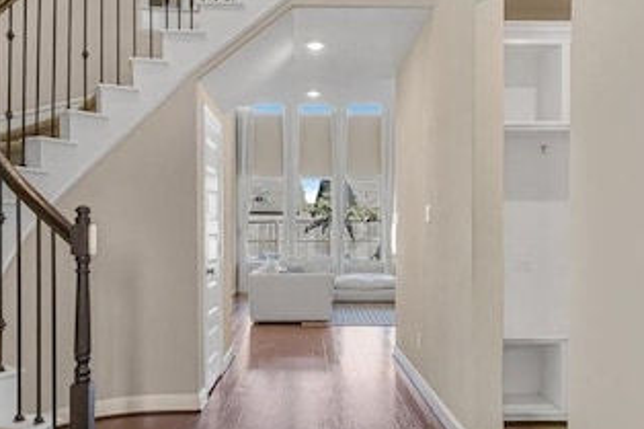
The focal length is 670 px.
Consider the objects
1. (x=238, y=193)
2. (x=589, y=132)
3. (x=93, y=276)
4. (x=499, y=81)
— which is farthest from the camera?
(x=238, y=193)

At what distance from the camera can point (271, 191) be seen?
11817mm

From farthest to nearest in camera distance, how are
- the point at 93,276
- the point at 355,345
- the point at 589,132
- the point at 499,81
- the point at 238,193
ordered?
the point at 238,193, the point at 355,345, the point at 93,276, the point at 499,81, the point at 589,132

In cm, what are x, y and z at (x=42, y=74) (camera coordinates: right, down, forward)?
(-201, -100, 487)

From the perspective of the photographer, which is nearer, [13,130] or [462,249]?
[462,249]

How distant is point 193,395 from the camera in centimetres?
428

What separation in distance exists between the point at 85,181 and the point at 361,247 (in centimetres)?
791

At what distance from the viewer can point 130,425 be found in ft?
13.0

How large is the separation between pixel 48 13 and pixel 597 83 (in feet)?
13.5

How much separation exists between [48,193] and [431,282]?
2.47 meters

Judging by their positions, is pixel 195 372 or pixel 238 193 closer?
pixel 195 372

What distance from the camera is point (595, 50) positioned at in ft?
6.65

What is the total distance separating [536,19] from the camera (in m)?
4.41

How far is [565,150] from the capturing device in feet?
13.4

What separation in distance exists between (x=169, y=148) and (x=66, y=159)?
2.01ft

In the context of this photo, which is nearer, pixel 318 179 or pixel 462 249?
pixel 462 249

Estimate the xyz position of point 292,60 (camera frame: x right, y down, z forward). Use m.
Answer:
(-0.23, -1.21, 5.33)

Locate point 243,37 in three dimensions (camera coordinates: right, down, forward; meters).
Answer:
(-0.51, -1.13, 4.36)

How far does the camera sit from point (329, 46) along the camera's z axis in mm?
5132

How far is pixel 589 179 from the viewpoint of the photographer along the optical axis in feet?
6.78

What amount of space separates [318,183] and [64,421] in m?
8.28

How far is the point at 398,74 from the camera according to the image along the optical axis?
589 centimetres

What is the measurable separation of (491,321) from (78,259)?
2.01 meters
